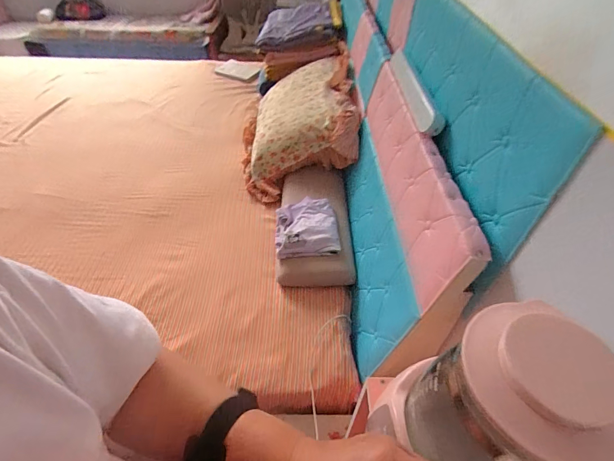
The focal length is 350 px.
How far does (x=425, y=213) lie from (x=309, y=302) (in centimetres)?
39.8

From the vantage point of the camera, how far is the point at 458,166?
578mm

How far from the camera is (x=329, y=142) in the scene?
3.504 ft

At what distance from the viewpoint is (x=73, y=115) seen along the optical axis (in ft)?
5.808

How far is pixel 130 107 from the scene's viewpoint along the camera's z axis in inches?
69.18

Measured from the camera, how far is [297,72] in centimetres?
147.0

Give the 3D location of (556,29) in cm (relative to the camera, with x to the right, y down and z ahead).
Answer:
(30.0, -24.1, 41.8)

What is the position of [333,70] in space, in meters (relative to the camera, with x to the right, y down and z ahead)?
(0.100, -0.597, 1.303)

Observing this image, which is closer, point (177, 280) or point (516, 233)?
point (516, 233)

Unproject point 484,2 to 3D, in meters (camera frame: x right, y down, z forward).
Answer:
(0.245, -0.315, 0.483)

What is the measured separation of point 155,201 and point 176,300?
45.8cm

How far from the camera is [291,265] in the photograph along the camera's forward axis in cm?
88.8

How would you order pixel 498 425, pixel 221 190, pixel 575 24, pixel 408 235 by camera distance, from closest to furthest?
1. pixel 498 425
2. pixel 575 24
3. pixel 408 235
4. pixel 221 190

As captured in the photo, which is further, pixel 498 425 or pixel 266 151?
pixel 266 151

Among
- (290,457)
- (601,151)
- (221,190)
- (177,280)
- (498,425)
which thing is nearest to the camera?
(498,425)

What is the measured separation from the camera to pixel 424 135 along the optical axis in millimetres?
640

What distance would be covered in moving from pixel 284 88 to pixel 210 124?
0.394 m

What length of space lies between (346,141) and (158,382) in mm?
874

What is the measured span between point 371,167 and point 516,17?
19.35 inches

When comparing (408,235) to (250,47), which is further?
(250,47)

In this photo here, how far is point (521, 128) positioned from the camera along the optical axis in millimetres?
424

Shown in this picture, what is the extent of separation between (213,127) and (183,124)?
0.169 meters

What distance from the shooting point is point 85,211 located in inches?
45.97
